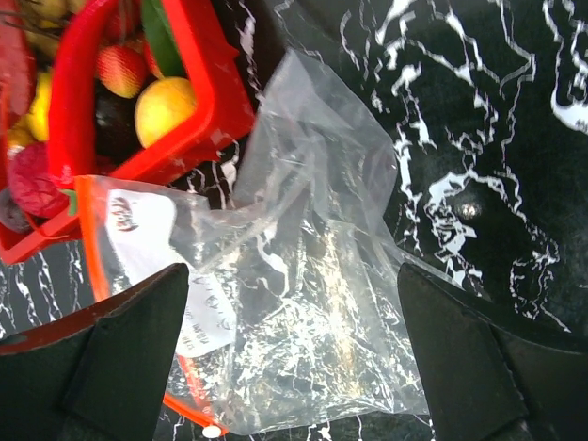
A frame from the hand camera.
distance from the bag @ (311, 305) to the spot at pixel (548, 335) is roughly 8.2 inches
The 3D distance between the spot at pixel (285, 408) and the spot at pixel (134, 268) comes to 6.7 inches.
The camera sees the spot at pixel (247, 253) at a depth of 10.9 inches.
